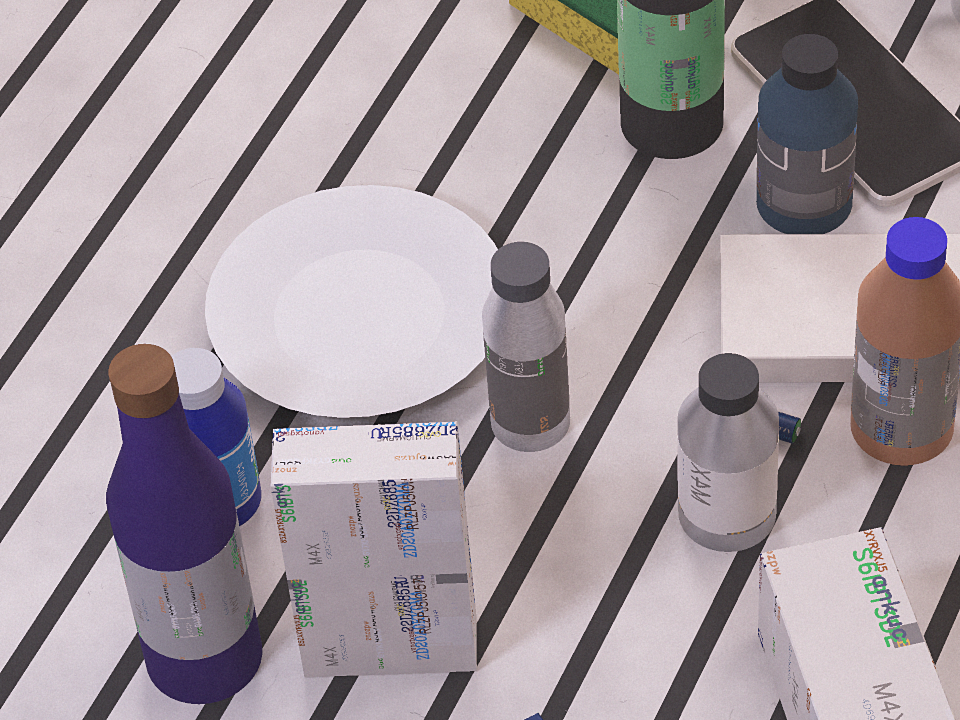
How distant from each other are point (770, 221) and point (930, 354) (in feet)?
0.670

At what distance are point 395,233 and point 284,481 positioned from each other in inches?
12.98

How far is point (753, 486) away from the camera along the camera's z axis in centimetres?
157.5

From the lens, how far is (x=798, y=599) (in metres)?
1.506

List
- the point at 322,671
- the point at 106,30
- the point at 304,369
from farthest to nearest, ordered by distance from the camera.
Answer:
the point at 106,30
the point at 304,369
the point at 322,671

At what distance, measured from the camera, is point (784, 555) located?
4.997ft

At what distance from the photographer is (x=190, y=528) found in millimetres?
1464

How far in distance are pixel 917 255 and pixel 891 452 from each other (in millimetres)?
140

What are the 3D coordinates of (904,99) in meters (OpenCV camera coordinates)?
(0.245, -0.151, 1.801)

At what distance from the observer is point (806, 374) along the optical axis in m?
1.676

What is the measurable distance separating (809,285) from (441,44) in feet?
0.984

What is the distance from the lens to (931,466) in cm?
164.2

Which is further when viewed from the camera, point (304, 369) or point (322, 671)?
point (304, 369)

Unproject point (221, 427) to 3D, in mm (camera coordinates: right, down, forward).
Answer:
(-131, 34, 1583)

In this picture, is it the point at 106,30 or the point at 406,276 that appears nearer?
the point at 406,276

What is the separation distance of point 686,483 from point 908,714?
0.190 metres

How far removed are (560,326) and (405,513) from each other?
175mm

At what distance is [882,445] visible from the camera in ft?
5.366

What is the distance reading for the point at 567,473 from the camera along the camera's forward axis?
165.2 centimetres

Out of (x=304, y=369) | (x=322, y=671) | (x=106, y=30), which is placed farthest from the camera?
(x=106, y=30)

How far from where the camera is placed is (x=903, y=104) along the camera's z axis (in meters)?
1.798

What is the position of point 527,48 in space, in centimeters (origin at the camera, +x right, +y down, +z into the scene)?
(2.8, -18.6, 185.6)
